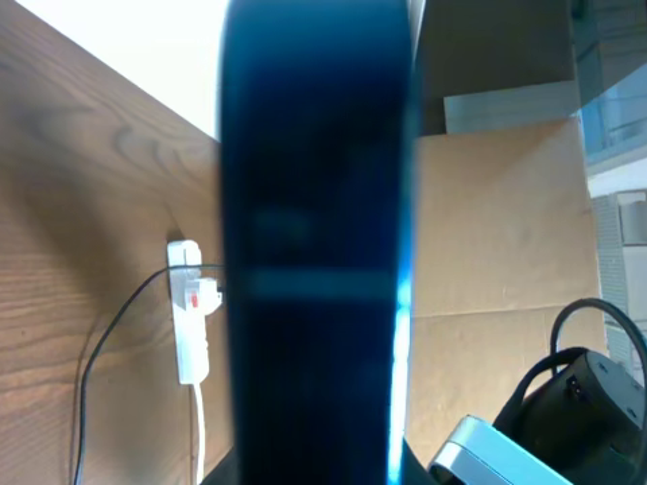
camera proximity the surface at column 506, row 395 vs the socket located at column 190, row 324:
The socket located at column 190, row 324
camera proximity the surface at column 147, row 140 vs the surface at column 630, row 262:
The surface at column 147, row 140
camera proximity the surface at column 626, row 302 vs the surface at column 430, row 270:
The surface at column 430, row 270
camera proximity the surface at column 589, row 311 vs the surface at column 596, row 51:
The surface at column 589, row 311
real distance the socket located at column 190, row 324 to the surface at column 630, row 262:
3025 millimeters
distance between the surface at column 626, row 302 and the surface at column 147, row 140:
3173 millimeters
